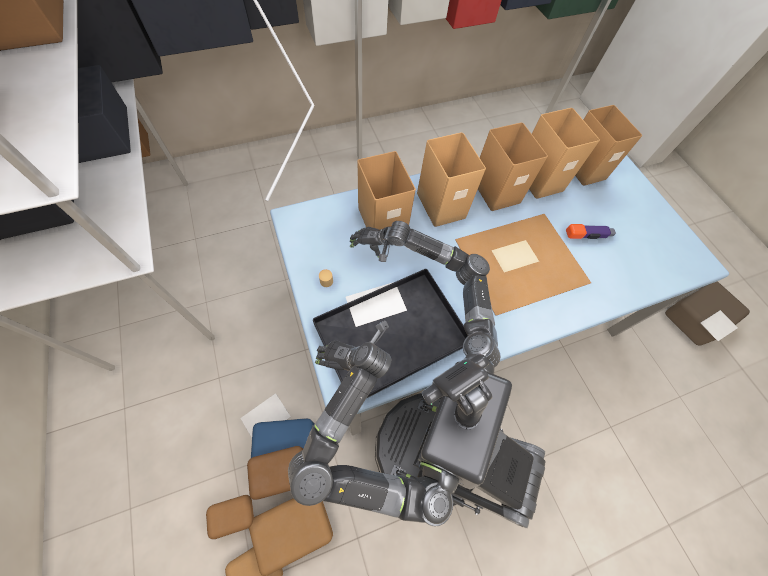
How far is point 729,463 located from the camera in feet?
6.691

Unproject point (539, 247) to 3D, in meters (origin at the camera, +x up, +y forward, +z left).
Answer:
(0.185, 1.696, -0.711)

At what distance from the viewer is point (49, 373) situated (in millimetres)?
2072

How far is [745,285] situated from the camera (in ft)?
8.435

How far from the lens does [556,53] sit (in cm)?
325.1

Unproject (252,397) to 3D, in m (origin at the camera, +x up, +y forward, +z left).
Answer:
(-0.611, 2.069, 0.734)

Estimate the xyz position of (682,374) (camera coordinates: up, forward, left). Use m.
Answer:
(-0.527, 2.257, -1.817)

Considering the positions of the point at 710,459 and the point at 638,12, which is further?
the point at 638,12

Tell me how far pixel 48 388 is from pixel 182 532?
1.106 meters

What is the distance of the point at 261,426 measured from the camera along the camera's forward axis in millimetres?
1838

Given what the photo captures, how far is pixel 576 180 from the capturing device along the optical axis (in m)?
1.903

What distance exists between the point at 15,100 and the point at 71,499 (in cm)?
178.0

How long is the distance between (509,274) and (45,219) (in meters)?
1.919

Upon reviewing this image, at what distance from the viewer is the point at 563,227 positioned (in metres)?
1.761

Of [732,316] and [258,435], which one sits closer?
[258,435]

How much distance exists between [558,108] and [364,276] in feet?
9.372

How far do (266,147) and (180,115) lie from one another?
0.607m

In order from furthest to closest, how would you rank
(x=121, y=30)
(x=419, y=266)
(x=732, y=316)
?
(x=732, y=316)
(x=121, y=30)
(x=419, y=266)

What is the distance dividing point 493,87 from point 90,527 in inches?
161.32

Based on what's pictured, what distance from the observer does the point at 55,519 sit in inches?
69.74

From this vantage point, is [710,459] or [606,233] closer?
[606,233]

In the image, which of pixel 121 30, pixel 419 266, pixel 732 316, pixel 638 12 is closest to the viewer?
pixel 419 266

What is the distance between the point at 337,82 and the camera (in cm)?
277.0
